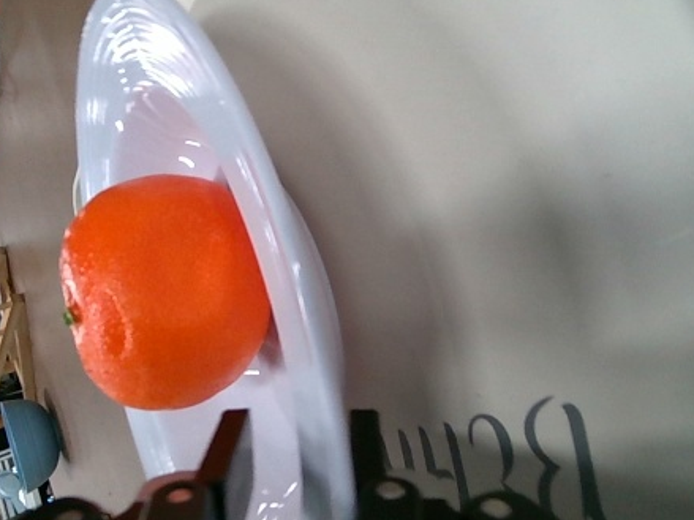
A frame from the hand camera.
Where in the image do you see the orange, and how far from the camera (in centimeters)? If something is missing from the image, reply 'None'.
(163, 288), 16.4 centimetres

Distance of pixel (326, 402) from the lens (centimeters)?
12.8

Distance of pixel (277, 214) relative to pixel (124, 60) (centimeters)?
10.6

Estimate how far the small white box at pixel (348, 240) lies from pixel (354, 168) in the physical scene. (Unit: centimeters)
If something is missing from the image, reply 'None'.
None

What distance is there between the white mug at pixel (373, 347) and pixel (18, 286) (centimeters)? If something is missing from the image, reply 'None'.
None

